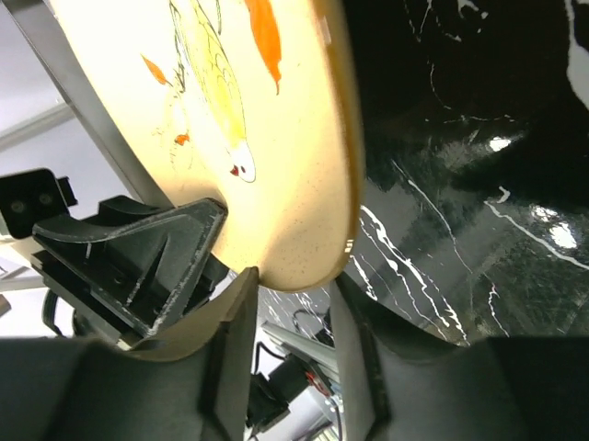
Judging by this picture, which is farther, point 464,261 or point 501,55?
point 464,261

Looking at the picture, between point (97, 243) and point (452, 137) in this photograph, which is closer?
point (452, 137)

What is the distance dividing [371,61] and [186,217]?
0.12m

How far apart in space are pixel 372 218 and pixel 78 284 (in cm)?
17.7

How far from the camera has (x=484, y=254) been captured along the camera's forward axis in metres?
0.13

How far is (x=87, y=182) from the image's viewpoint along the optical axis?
886mm

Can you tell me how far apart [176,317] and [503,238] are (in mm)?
162

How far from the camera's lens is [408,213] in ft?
0.50

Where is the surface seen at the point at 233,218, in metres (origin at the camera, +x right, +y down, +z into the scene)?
(-0.031, -0.003, 0.175)

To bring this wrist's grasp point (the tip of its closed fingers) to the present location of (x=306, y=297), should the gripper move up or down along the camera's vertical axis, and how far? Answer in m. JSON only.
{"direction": "down", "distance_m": 0.057}

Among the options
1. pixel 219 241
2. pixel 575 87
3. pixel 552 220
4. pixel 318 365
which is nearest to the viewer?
pixel 575 87

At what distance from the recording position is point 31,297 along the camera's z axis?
31.99 inches

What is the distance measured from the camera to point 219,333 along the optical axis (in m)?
0.08

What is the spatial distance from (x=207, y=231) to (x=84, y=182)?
856mm

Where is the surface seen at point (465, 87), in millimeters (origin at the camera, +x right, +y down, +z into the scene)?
(46, -38, 98)

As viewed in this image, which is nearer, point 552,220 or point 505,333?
point 552,220

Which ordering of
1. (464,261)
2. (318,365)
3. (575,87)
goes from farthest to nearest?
1. (318,365)
2. (464,261)
3. (575,87)

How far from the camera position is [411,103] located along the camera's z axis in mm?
117

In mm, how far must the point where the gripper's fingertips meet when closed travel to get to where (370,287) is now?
96

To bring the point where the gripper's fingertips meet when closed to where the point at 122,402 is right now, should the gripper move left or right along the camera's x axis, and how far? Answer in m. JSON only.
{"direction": "left", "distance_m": 0.019}

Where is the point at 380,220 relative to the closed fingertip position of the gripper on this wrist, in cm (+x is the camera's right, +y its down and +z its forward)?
(4.2, -2.1, 2.5)

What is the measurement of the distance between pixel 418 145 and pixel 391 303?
0.12 m

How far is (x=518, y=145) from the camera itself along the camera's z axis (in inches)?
3.77

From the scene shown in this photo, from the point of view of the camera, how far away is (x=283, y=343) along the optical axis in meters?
0.69

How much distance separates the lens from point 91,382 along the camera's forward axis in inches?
1.43

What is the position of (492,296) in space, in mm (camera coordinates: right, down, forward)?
(76, 28, 139)

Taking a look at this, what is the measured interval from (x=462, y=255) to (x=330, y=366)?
0.40 metres
